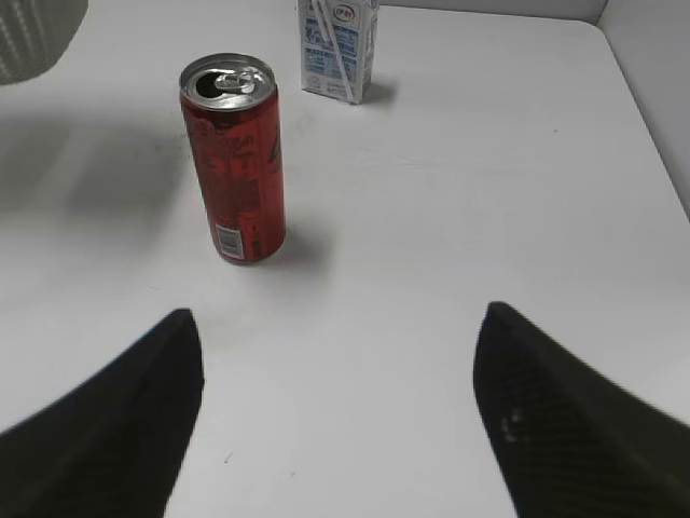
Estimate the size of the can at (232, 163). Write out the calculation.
Real size ≈ 14.1 cm
Edges: (226, 53), (238, 261)
Size in the image = sqrt((238 - 226)^2 + (261 - 53)^2) = 208 px
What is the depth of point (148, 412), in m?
0.09
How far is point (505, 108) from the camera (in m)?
0.51
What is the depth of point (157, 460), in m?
0.09
